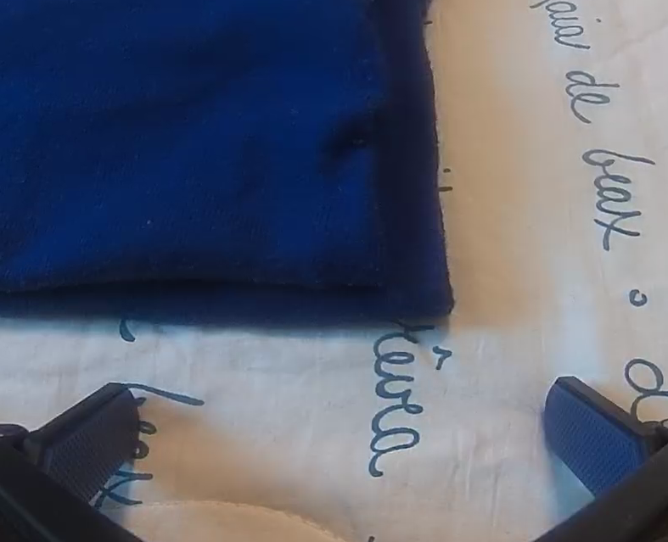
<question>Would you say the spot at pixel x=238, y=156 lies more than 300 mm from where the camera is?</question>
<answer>no</answer>
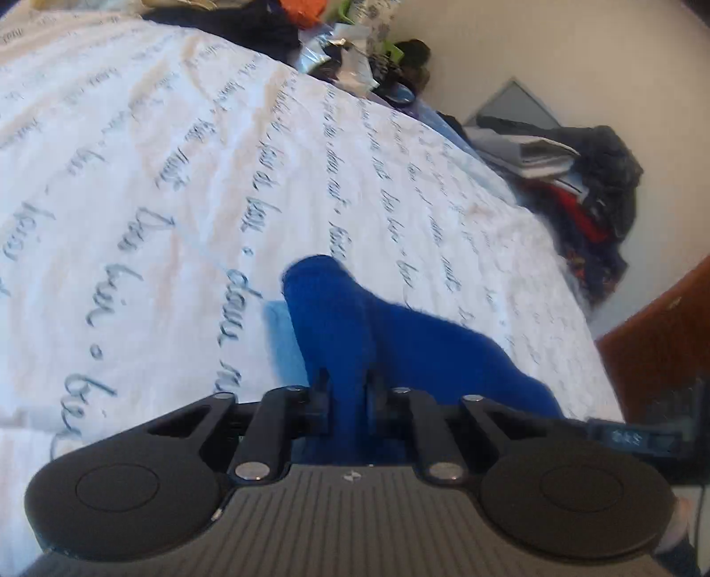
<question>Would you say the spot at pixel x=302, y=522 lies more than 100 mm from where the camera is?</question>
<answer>no</answer>
